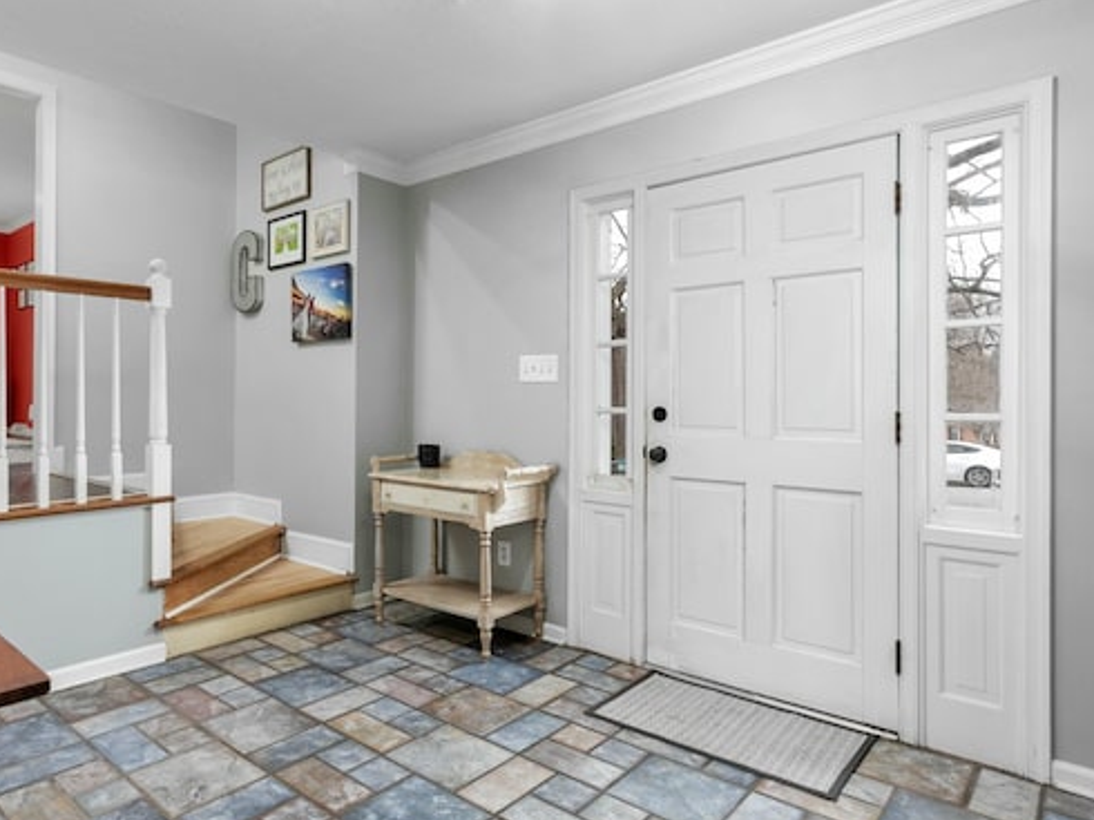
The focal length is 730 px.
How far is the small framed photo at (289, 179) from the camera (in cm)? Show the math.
Edges: (310, 147), (263, 212)
Physical size ≈ 47.2 cm
Size in pixels = √((310 - 263)² + (212 - 147)²) = 80 px
Depth = focal length × physical size / size in pixels = 730 × 47.2 / 80 = 430.7 cm
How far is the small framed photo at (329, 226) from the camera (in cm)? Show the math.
Edges: (329, 203), (329, 258)
Physical size ≈ 29.8 cm
Size in pixels = 258 - 203 = 55 px
Depth = focal length × physical size / size in pixels = 730 × 29.8 / 55 = 395.5 cm
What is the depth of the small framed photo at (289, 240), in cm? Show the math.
Edges: (286, 214), (286, 268)
Physical size ≈ 32.0 cm
Size in pixels = 268 - 214 = 54 px
Depth = focal length × physical size / size in pixels = 730 × 32.0 / 54 = 432.6 cm
